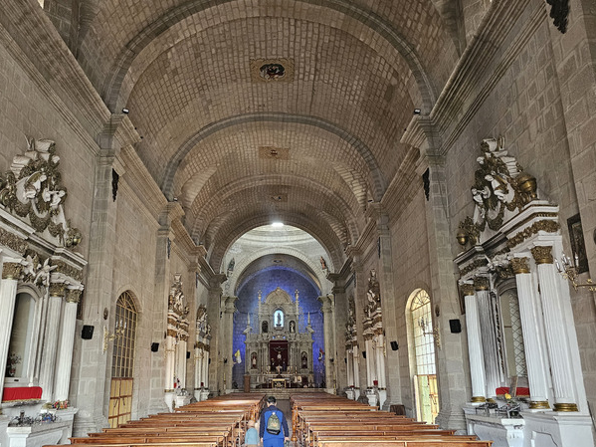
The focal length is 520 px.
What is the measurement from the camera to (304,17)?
519 inches

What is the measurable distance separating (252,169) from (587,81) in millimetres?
17603

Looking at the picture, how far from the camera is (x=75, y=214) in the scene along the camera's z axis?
9.78 metres

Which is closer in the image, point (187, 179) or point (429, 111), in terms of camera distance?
point (429, 111)

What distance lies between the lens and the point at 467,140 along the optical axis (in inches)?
397

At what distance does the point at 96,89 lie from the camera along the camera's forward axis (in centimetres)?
1074

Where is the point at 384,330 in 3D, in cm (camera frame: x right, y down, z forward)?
(274, 339, 1665)

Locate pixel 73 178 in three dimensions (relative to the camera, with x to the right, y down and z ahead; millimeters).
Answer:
(-4287, -853, 9736)

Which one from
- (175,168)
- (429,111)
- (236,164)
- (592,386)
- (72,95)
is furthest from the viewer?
(236,164)

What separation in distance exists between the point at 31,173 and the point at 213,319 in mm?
21832

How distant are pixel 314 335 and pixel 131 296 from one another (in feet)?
87.4

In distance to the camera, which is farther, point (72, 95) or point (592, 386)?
point (72, 95)

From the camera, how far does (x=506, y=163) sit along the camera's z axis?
7830 mm

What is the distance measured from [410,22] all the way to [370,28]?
1.04 m

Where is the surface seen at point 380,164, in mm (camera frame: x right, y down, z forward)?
(2651, -1889, 16995)

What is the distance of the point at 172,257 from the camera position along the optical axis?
18280 mm

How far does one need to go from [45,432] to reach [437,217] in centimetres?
828

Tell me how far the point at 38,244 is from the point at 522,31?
785 cm

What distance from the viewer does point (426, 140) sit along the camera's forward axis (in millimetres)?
11641

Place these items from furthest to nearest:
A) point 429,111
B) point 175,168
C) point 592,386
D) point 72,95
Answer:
point 175,168 → point 429,111 → point 72,95 → point 592,386

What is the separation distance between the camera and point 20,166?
7.45 m

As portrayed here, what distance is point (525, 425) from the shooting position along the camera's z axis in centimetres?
733

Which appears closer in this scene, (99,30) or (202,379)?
(99,30)
